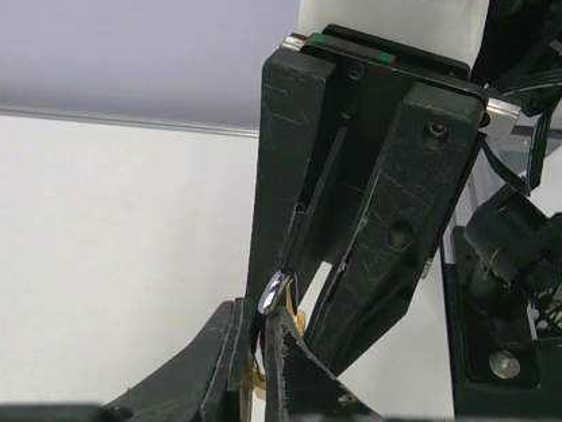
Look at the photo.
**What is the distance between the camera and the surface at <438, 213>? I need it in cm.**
16.6 centimetres

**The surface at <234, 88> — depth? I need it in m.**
0.763 metres

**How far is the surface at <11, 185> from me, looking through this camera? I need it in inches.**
26.2 inches

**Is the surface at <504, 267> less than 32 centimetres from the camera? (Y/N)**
N

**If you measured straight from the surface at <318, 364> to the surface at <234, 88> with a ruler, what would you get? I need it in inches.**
27.5 inches

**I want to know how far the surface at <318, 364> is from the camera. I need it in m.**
0.097 metres

